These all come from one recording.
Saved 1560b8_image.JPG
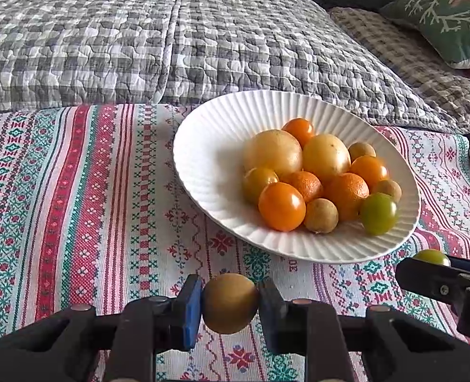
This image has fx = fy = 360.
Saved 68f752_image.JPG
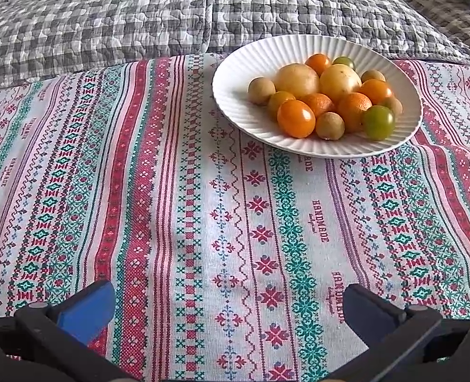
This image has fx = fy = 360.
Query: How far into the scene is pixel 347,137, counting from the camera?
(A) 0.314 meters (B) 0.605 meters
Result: A
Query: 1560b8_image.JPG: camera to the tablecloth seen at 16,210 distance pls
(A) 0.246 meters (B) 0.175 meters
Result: A
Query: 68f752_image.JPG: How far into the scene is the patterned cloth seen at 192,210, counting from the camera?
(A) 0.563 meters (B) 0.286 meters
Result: B
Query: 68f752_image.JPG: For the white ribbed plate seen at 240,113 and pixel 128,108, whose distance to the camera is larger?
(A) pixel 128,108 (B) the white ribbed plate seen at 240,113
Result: A
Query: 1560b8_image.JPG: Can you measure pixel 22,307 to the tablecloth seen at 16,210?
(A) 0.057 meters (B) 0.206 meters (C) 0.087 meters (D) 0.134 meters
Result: C
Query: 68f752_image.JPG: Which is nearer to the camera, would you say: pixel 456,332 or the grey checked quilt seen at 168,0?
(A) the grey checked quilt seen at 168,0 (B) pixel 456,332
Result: B
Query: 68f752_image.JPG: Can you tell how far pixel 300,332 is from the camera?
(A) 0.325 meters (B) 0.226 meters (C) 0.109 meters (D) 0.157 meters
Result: B
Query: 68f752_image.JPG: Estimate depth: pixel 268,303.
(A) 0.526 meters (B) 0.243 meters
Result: B
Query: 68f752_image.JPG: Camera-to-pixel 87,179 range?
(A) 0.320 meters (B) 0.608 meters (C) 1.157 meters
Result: A
